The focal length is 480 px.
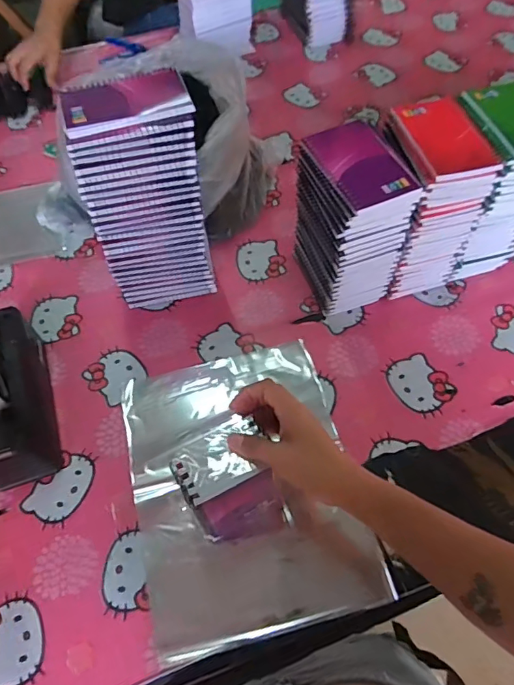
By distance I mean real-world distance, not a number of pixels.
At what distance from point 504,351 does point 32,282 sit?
71.5cm

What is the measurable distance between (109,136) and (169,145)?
61 millimetres

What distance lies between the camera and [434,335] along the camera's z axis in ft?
2.26

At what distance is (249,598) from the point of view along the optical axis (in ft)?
1.80

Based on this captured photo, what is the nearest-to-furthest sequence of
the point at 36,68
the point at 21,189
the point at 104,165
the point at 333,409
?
1. the point at 104,165
2. the point at 333,409
3. the point at 21,189
4. the point at 36,68

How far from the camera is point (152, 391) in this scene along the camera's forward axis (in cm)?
65.5

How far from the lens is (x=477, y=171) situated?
54.8cm

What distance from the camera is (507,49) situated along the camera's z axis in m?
1.09

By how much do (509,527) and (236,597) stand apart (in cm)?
32.4

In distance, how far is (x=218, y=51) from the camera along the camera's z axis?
805 mm

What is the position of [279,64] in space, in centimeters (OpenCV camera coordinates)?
(5.0, -61.4, 105.8)

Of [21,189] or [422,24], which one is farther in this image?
[422,24]

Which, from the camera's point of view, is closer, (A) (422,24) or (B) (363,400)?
(B) (363,400)

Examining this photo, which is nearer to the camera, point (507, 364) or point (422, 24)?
point (507, 364)

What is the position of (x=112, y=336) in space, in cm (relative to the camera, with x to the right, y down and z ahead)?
(-21.1, -0.8, 70.1)

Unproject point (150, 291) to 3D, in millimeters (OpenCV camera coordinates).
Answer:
(-158, -76, 712)

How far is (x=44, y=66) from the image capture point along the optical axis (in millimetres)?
1021

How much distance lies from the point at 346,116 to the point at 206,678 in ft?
3.11

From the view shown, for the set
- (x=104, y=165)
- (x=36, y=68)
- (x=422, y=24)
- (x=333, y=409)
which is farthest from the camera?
(x=422, y=24)

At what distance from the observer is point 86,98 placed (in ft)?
1.65

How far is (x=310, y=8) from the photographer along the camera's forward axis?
3.355 ft

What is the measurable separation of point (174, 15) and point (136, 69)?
1.327ft

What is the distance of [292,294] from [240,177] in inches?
8.97
